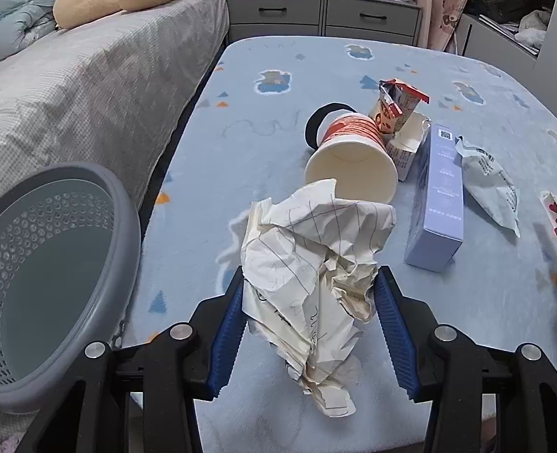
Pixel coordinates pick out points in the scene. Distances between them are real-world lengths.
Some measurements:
Quick check: how far is the spot at pixel (188,443) from the spot at pixel (118,66)?
0.721 metres
The spot at pixel (188,443) is how far from the camera?
0.046 metres
What's the depth of the spot at pixel (279,11) in this frame?
1.124 metres
In this picture, how far from the camera is the spot at pixel (388,122)?
0.224 metres
Estimate depth: the spot at pixel (272,400).
0.160 metres
which of the spot at pixel (118,66) and the spot at pixel (134,137) does the camera see from farther away
The spot at pixel (134,137)
For this image, is the spot at pixel (362,411) less than 0.07 metres away from the camera?
No
